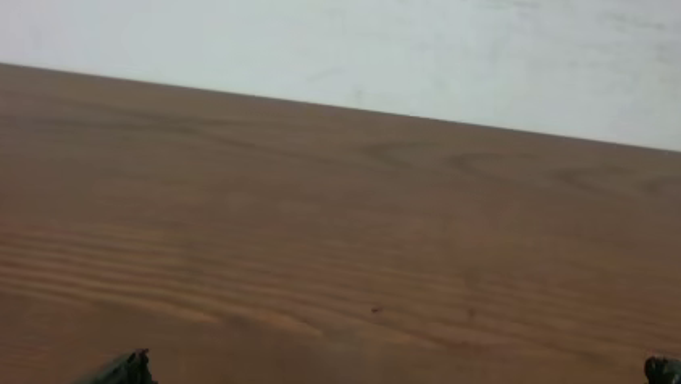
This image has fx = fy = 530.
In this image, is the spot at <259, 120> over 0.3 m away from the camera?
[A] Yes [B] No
A
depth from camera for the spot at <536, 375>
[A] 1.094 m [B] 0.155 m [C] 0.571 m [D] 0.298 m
D
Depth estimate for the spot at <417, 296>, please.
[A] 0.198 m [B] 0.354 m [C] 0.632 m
B
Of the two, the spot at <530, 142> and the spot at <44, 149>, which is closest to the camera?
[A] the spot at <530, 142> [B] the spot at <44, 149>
B
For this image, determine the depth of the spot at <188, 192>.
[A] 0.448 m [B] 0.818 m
A
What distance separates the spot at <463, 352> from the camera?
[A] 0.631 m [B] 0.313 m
B
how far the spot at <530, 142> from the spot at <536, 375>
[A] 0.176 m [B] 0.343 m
B
